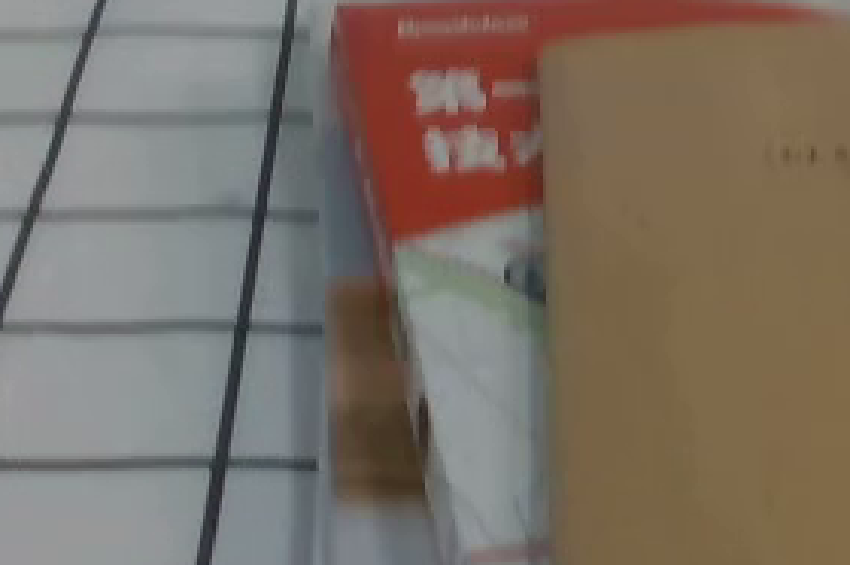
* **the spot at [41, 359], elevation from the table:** 0.0 cm.
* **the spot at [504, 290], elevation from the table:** 2.6 cm.
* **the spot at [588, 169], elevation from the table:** 3.2 cm.
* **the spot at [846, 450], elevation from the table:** 3.5 cm.
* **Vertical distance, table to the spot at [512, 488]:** 2.7 cm.
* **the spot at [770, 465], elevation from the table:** 3.5 cm.
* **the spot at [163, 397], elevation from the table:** 0.0 cm.
